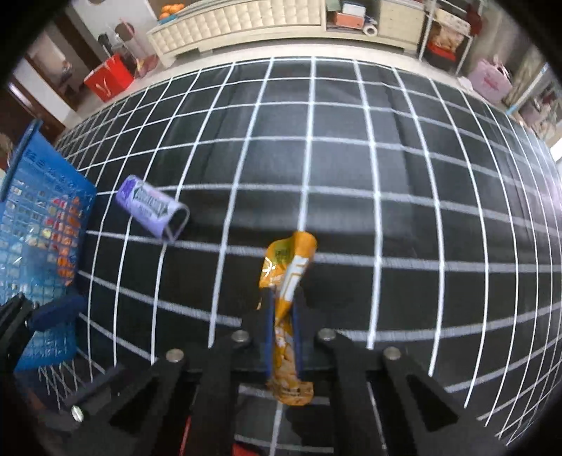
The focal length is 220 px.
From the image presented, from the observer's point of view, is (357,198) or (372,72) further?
(372,72)

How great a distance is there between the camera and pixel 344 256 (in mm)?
119

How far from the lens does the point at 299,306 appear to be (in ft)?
0.316

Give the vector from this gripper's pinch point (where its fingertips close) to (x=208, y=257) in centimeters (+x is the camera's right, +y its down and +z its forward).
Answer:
(-4.8, -2.4, 0.1)

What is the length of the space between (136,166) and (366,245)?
8.26 inches

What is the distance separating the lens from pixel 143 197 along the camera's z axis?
0.419 feet

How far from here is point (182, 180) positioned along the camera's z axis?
15.0 cm

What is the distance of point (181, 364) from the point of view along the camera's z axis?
0.059m

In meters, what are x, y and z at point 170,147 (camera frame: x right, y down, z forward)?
(-0.100, -0.082, 0.163)

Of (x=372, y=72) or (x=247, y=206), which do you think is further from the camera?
(x=372, y=72)

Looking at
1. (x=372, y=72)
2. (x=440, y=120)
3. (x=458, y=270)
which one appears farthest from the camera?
(x=372, y=72)

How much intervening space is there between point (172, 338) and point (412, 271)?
158 mm

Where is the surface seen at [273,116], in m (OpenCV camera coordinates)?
(-0.007, -0.099, 0.156)

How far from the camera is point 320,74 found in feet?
0.548

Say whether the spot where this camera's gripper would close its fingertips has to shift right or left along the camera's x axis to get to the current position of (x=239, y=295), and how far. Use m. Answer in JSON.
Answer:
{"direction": "left", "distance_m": 0.026}

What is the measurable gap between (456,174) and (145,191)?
9.31 inches

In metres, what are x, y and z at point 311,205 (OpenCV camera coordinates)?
(0.018, -0.020, 0.130)

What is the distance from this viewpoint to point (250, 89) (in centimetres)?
17.1

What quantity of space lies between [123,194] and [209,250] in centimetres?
8.9

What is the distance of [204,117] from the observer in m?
0.168

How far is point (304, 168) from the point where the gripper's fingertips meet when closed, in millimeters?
85

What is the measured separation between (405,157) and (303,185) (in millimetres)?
81

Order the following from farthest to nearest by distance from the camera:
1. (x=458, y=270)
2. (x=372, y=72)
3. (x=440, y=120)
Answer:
(x=372, y=72), (x=440, y=120), (x=458, y=270)

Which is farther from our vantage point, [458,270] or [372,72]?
[372,72]

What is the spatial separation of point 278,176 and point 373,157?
69 millimetres

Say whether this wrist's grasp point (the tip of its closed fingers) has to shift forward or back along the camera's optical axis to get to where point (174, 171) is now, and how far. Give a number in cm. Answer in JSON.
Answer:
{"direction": "forward", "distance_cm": 2.5}

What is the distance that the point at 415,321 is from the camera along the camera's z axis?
4.03 inches
